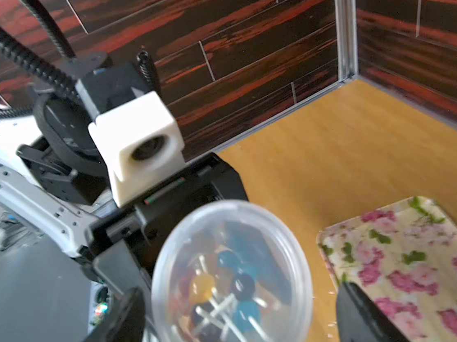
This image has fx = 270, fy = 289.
Relative to the gripper, the tray located at (432, 283) is on the right.
